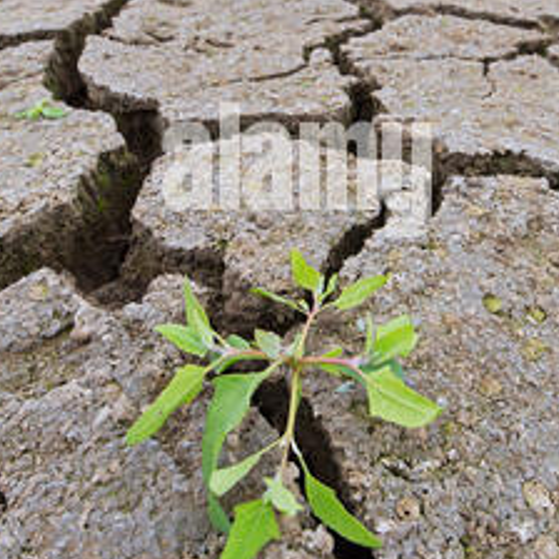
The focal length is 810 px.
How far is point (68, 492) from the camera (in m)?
0.399
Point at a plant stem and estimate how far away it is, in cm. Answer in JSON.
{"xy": [290, 418], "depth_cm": 37.7}
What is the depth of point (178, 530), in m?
0.383
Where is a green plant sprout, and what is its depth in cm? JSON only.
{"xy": [285, 447], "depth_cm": 37.0}
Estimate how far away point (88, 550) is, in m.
0.374
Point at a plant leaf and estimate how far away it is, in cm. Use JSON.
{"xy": [225, 415], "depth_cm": 37.4}
